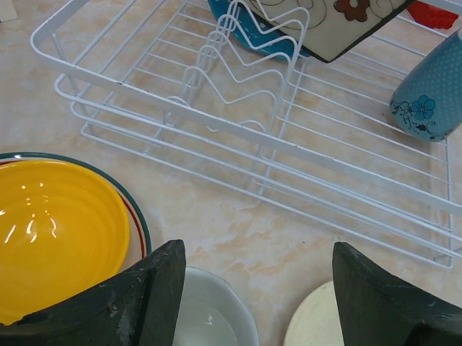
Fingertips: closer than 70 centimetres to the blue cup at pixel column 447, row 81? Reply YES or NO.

YES

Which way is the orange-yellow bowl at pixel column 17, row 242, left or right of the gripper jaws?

left

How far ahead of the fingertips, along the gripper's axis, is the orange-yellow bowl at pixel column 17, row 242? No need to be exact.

approx. 6 centimetres

